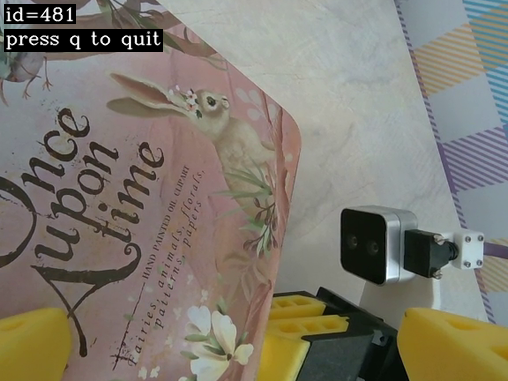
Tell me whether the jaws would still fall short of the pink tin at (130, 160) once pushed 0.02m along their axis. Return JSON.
{"estimate": true}
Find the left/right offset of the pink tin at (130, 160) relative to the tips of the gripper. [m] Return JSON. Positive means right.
{"right_m": -0.04}
